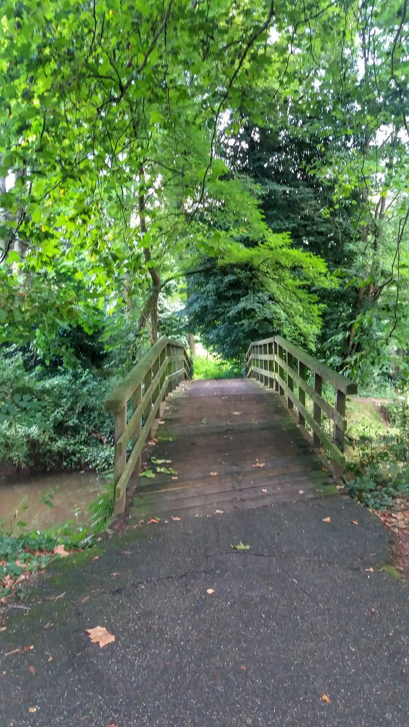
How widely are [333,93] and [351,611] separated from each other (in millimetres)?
6196

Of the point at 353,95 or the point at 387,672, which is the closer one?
the point at 387,672

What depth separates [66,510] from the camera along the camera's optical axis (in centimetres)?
890

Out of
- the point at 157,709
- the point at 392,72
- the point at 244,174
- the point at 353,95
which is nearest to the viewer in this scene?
the point at 157,709

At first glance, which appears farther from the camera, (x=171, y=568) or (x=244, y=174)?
(x=244, y=174)

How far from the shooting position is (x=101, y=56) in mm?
4102

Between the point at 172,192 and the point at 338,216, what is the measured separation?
5.98m

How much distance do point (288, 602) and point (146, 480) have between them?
2.29 metres

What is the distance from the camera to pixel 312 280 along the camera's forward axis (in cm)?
1053

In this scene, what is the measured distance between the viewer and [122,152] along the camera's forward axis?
20.7ft

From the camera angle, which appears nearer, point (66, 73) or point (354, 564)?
point (354, 564)

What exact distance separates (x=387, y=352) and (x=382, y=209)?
4835 millimetres

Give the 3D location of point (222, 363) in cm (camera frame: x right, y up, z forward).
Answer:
(74, 1, 1811)

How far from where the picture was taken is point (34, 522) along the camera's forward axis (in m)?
8.34

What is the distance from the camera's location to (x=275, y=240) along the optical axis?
31.7 ft

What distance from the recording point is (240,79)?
13.5 ft

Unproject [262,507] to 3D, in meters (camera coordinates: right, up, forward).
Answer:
(0.51, -1.28, 4.05)

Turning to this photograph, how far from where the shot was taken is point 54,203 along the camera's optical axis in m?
5.34

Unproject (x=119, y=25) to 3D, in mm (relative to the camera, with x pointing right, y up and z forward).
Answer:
(-751, 2992, 4016)

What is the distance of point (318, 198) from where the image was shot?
13.0m

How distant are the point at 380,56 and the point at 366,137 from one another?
188 inches

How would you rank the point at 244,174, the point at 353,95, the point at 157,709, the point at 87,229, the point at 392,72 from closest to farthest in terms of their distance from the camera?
1. the point at 157,709
2. the point at 392,72
3. the point at 353,95
4. the point at 87,229
5. the point at 244,174

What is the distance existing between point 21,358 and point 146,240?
20.0 feet
